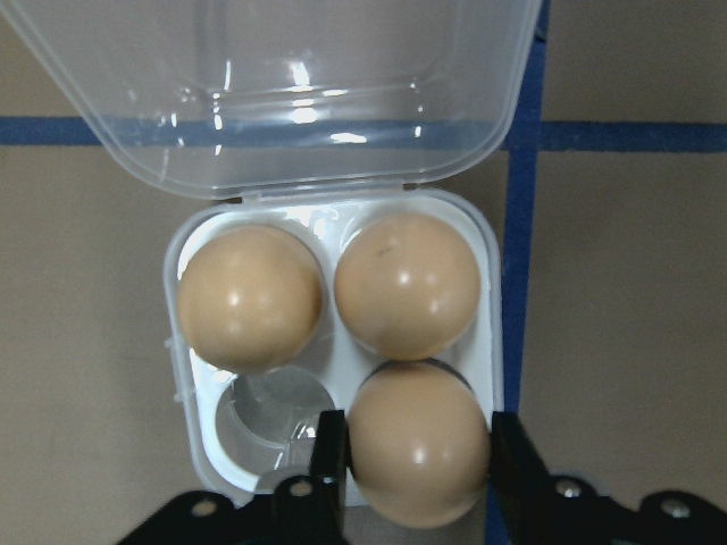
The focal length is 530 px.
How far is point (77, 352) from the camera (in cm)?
20.2
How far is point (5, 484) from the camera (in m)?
0.214
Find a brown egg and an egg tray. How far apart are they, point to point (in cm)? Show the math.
Brown egg: pixel (417, 425), depth ≈ 13.9 cm
Egg tray: pixel (324, 221), depth ≈ 15.3 cm
Difference across the image ≈ 6.1 cm
Depth difference = 15.3 - 13.9 = 1.4 cm
Straight-line distance = sqrt(difference across the image^2 + depth difference^2) = sqrt(6.1^2 + 1.4^2) = 6.3 cm
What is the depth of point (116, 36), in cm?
17.9
